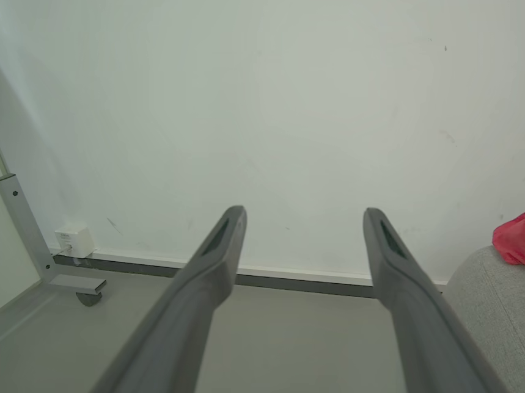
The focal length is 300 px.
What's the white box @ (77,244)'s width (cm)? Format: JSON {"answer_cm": 9.4}
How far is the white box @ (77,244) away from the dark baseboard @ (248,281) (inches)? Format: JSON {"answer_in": 21.2}
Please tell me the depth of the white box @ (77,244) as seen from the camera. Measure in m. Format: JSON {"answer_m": 0.890}
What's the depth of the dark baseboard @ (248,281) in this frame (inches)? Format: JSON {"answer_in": 33.8}
